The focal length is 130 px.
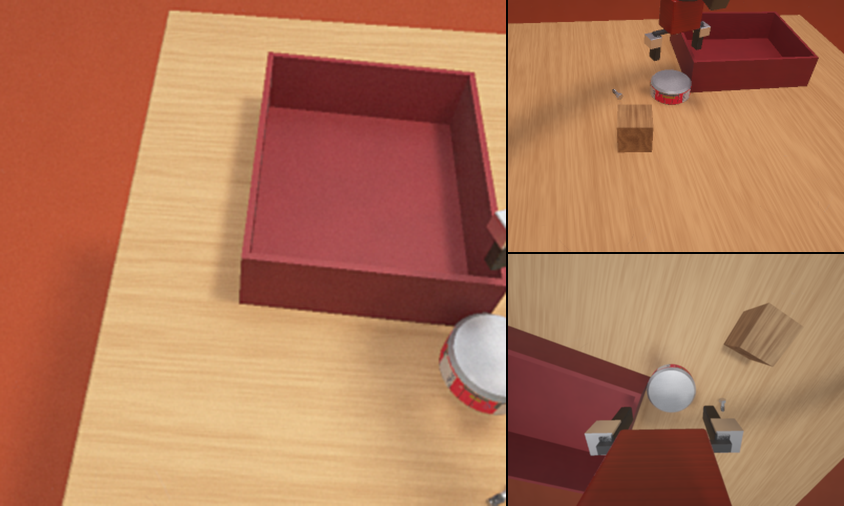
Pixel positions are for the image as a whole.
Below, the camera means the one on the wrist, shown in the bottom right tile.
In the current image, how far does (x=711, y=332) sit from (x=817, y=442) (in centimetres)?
37.2

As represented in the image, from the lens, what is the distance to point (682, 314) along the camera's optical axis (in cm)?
21.1

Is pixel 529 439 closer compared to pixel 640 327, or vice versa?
pixel 640 327

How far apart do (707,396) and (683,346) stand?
0.363ft

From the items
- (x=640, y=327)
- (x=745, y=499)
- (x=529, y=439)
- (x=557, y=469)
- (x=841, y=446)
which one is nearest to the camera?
(x=640, y=327)

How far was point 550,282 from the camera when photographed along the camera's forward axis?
0.630 feet

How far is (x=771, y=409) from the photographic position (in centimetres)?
27.5

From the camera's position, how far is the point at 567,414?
26.3 centimetres

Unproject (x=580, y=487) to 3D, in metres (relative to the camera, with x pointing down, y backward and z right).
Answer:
(0.197, -0.235, -0.174)

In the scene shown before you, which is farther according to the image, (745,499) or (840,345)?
(745,499)

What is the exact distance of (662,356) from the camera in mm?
232

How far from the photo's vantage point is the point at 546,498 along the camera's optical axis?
5.446 ft

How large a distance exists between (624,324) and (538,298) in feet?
0.434

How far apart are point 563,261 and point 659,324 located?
15.8 cm

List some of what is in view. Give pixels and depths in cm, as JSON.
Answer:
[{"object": "bin", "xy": [561, 408], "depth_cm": 25.8}, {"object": "can", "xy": [671, 388], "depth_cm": 21.5}, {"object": "cube", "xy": [763, 334], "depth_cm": 16.7}, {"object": "bolt", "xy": [722, 403], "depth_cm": 25.6}]

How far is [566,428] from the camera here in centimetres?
27.3

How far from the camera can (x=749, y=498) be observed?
371mm

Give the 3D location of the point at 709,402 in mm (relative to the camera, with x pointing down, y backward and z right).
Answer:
(46, -265, 69)
